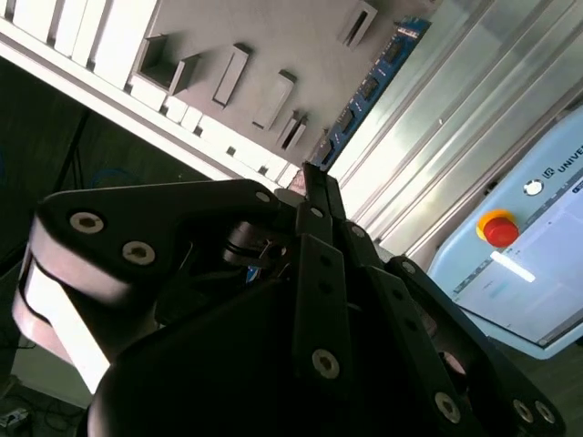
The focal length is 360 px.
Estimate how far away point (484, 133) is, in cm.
35.4
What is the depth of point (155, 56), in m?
0.325
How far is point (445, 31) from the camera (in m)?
0.312
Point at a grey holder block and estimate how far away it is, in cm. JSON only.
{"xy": [173, 77], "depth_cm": 33.5}
